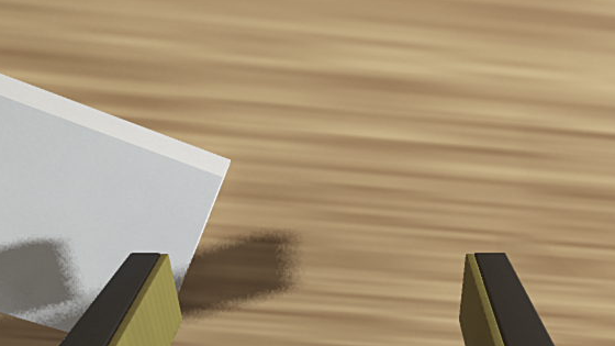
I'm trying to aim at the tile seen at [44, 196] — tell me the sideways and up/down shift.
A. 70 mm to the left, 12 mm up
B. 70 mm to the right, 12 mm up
A.
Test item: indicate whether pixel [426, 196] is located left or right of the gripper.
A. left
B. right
B.
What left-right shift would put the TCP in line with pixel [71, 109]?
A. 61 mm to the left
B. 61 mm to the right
A.
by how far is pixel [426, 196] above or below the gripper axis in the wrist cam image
7 mm up
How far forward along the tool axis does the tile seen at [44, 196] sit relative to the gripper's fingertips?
18 mm
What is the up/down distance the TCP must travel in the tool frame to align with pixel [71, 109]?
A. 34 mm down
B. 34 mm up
B.
